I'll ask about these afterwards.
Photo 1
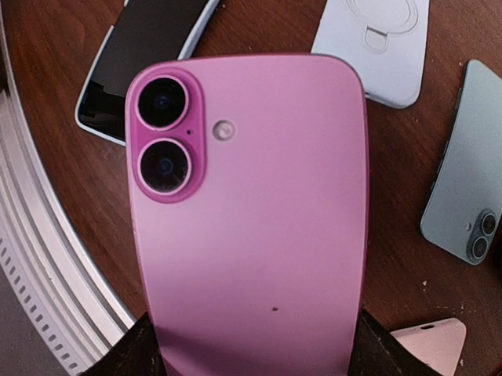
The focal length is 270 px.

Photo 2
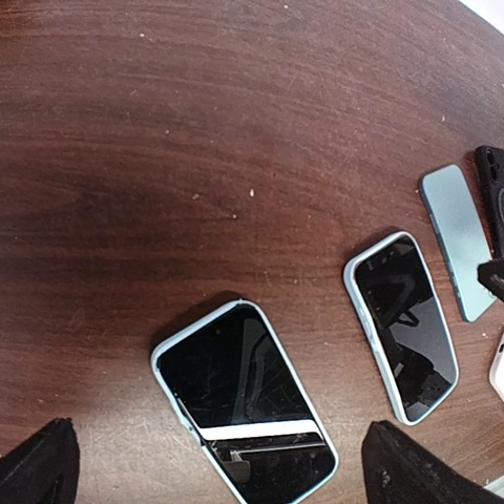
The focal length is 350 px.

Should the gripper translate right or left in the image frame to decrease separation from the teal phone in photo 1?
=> right
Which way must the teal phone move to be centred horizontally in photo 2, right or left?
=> left
